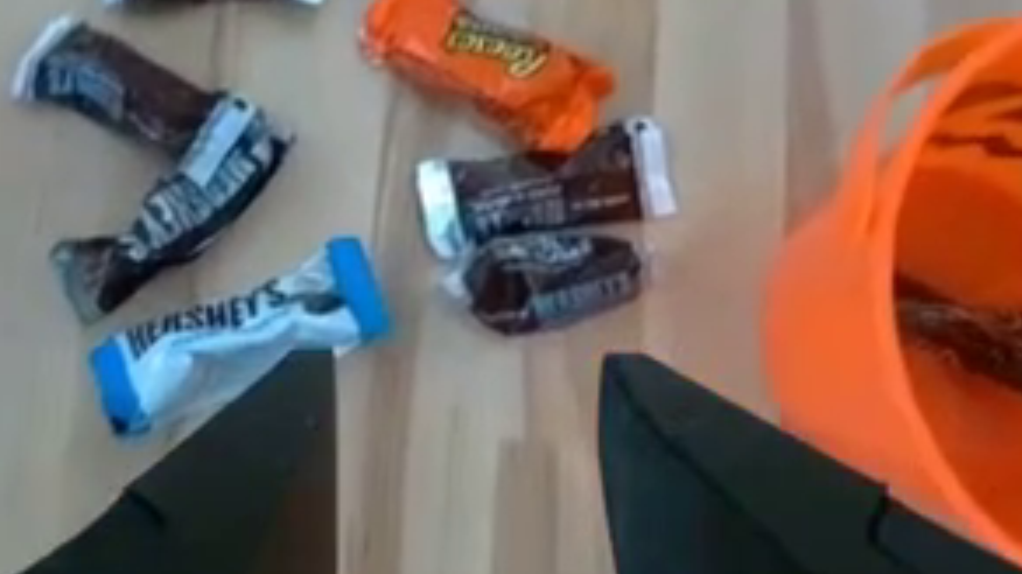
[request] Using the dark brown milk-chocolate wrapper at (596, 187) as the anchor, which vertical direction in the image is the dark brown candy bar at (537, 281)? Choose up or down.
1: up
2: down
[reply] 2: down
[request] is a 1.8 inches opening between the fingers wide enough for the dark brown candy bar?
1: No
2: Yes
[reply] 2: Yes
